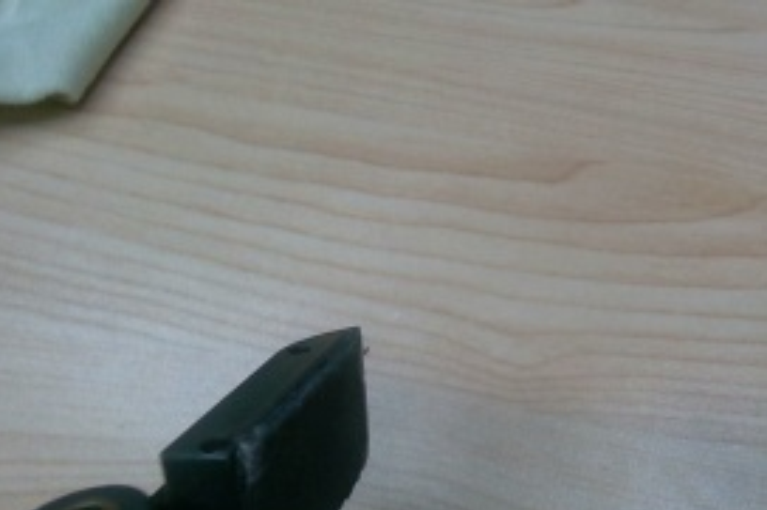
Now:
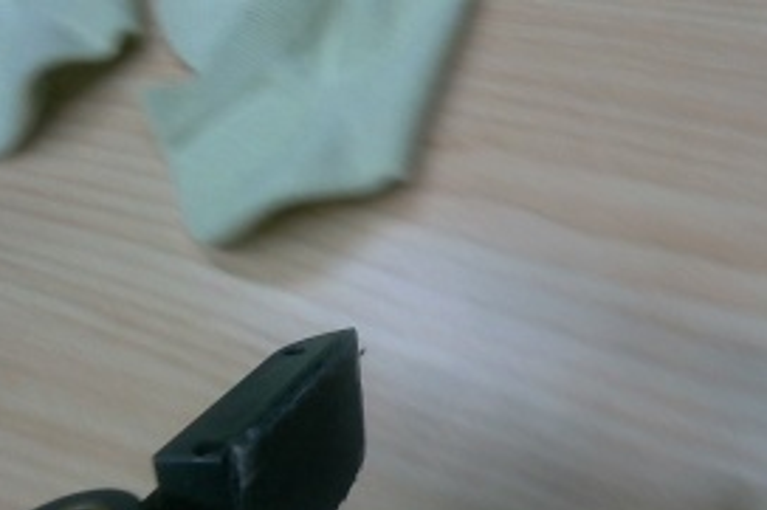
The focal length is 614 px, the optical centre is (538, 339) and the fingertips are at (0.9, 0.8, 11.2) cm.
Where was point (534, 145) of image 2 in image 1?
[214, 82]
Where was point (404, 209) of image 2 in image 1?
[73, 127]
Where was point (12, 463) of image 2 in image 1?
out of view
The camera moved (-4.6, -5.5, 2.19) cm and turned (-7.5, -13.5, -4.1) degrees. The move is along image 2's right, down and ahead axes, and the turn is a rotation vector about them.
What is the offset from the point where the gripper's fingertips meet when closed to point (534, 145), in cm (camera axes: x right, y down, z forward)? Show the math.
In image 1: (214, 82)
Lens distortion: small
Corrected for the turn = (214, 82) rotated by (7.5, 13.5, 4.1) degrees = (388, -8)
Disparity in y = -8 − 145 = -153 px
Pixels from centre = -8 − 339 = -347 px
Depth = (focal length × move down − pixels from centre × move ahead) ÷ disparity = (614 × (-5.5) − (-347) × 2.19) ÷ (-153) = (-3377 − (-759.93)) ÷ (-153) = -2617.07 ÷ (-153) = 17.1 cm
Right of the camera = (x − centre x) × depth ÷ focal length = (534 − 538) × 17.1 ÷ 614 = -0.1 cm
Down from the camera = (y − centre y) × depth ÷ focal length = (145 − 339) × 17.1 ÷ 614 = -5.4 cm
Offset = (right, down, depth) − fingertips = (-0.1, -5.4, 17.1) − (0.9, 0.8, 11.2) = (-1.0, -6.2, 5.9) cm
Between the fingers? no
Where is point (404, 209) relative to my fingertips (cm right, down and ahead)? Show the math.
In image 1: (73, 127)
Lens distortion: small
Corrected for the turn = (73, 127) rotated by (7.5, 13.5, 4.1) degrees = (268, 42)
Disparity in y = 42 − 209 = -167 px
Pixels from centre = 42 − 339 = -297 px
Depth = (focal length × move down − pixels from centre × move ahead) ÷ disparity = (614 × (-5.5) − (-297) × 2.19) ÷ (-167) = (-3377 − (-650.43)) ÷ (-167) = -2726.57 ÷ (-167) = 16.3 cm
Right of the camera = (x − centre x) × depth ÷ focal length = (404 − 538) × 16.3 ÷ 614 = -3.6 cm
Down from the camera = (y − centre y) × depth ÷ focal length = (209 − 339) × 16.3 ÷ 614 = -3.5 cm
Offset = (right, down, depth) − fingertips = (-3.6, -3.5, 16.3) − (0.9, 0.8, 11.2) = (-4.5, -4.3, 5.1) cm
Between the fingers? no
